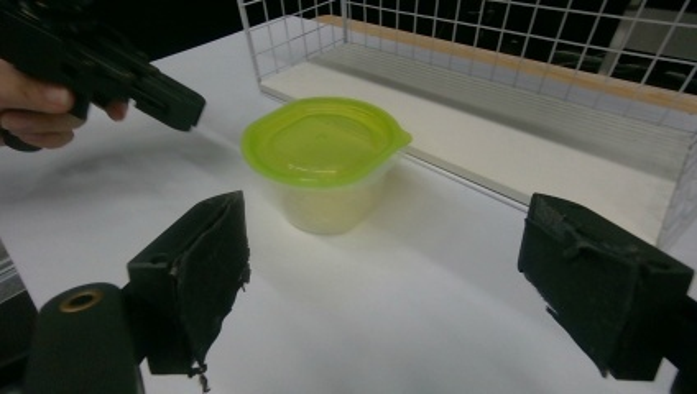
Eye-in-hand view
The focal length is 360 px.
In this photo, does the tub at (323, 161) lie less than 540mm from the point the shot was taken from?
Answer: Yes
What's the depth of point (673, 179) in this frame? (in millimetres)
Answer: Somewhere near 261mm.
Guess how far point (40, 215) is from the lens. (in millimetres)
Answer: Estimated at 286mm.
